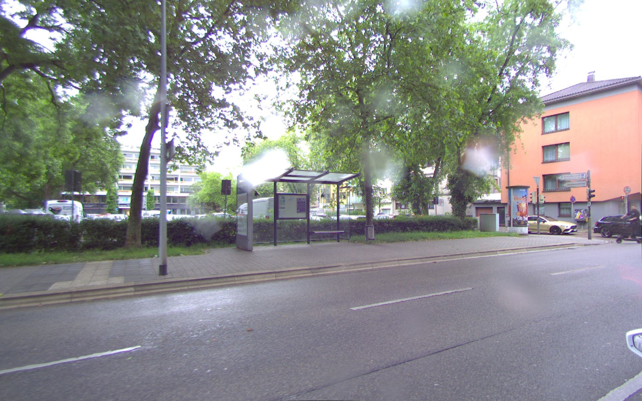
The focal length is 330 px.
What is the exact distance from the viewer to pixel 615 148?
1102 inches

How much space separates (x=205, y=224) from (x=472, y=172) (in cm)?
1621

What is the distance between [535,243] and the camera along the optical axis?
46.2 ft

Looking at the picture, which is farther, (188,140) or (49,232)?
(188,140)

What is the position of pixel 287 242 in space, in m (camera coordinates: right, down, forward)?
(-1.46, 1.54, 13.21)

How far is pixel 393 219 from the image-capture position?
18974mm

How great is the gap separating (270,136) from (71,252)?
115ft

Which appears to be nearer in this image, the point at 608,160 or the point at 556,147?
the point at 608,160

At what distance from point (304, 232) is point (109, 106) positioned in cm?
927

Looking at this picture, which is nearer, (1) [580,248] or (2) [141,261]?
(2) [141,261]

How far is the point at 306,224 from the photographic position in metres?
16.0

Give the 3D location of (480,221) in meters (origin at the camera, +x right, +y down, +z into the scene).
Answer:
(10.58, 1.18, 22.12)

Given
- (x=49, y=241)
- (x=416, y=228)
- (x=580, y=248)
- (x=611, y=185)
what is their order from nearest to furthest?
(x=49, y=241), (x=580, y=248), (x=416, y=228), (x=611, y=185)

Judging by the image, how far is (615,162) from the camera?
27957mm

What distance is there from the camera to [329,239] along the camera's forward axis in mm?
14452

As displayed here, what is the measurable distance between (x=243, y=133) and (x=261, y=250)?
5.81m

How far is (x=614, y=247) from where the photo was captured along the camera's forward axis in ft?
43.4

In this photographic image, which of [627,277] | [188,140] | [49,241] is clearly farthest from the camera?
[188,140]

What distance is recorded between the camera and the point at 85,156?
51217 millimetres

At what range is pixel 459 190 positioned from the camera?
71.5 feet

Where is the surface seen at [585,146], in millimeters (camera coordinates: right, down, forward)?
(23665, -4919, 29762)

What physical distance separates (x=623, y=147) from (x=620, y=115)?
264 cm

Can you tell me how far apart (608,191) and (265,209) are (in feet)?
98.0
